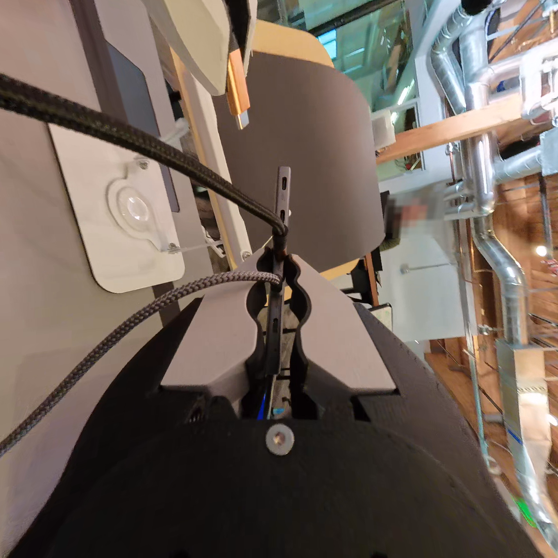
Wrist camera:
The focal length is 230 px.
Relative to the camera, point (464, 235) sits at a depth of 146.8 in.
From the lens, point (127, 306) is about 12.3 in away.
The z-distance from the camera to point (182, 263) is 17.0 in.
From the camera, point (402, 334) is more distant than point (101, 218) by 162.4 in.
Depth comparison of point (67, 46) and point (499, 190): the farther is point (499, 190).
